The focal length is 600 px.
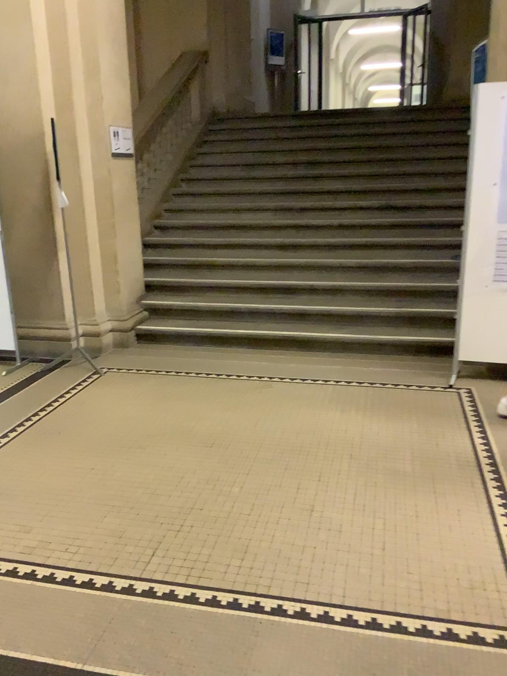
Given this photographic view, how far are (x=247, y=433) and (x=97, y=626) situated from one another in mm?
1592

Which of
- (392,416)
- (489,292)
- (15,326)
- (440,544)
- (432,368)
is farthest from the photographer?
(15,326)

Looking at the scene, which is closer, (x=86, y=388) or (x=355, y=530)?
(x=355, y=530)

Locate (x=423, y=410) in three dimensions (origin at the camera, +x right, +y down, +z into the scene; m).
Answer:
(1.05, 0.45, 3.74)

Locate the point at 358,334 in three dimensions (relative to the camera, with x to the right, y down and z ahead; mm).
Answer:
(863, -27, 4983)

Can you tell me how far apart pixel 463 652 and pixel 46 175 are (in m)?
4.19

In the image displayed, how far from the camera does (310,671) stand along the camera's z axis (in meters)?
1.81

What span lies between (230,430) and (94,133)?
285 cm

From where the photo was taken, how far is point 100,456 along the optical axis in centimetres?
322

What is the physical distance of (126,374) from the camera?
4498mm

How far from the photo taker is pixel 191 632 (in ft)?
6.48

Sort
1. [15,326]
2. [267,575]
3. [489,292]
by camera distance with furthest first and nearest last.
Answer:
[15,326]
[489,292]
[267,575]

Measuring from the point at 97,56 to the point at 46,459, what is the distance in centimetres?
336

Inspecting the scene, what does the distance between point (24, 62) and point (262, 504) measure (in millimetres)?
3702

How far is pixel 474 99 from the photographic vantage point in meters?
3.91

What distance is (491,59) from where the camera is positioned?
422cm

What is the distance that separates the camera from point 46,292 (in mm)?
4891

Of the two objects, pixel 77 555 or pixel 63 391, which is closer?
pixel 77 555

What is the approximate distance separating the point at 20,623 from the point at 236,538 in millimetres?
851

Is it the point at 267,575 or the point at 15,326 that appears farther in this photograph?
the point at 15,326

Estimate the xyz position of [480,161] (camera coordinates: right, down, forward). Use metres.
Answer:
(1.46, -1.14, 3.91)

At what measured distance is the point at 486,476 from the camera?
2939mm

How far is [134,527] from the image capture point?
8.39 feet
